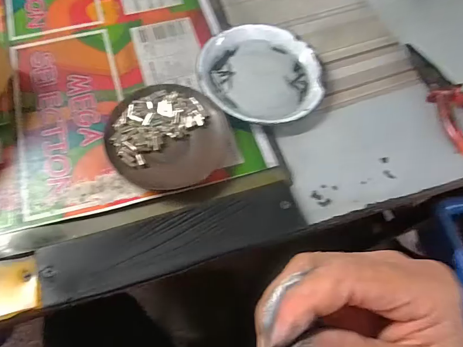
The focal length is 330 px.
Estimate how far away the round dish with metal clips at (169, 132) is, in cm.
32.2
